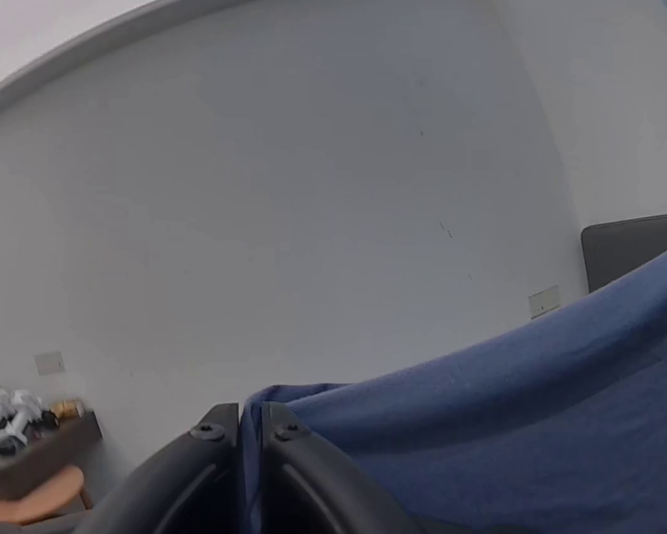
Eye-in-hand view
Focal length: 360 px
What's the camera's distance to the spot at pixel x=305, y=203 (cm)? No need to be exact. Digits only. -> 133
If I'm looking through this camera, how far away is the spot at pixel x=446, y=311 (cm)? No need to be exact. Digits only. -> 138
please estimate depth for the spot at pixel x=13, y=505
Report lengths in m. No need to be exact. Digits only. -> 0.66
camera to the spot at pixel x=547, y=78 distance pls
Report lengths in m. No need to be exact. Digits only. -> 1.27
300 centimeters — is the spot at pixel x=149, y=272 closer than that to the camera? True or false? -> True
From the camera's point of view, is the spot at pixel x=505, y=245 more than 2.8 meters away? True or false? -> False
